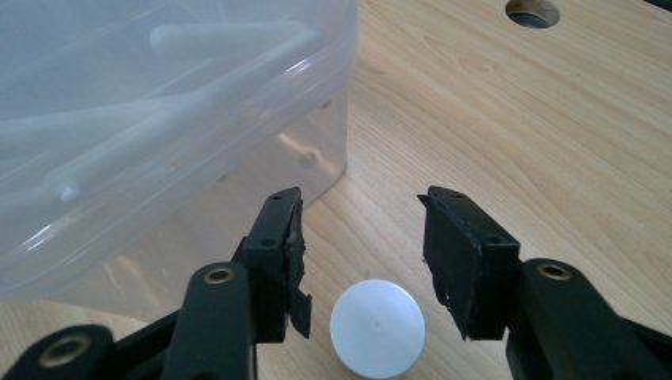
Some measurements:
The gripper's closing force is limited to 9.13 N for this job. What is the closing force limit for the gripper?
9.13 N
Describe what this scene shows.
Two black gripper jaws reach over a light wood-grain surface, with a white disc between them. A translucent plastic container with pale, rod-like shapes showing through it fills the upper left. There is a round hole in the surface near the top right.
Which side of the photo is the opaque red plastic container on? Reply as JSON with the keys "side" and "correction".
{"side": "left", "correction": "The plastic container is clear and see-through, not opaque red."}
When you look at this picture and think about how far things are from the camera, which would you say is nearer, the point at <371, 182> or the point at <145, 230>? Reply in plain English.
The point at <145, 230> is in front.
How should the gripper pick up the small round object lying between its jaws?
Lower the jaws, then close gently on its edges.
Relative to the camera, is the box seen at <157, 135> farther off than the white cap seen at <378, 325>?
No.
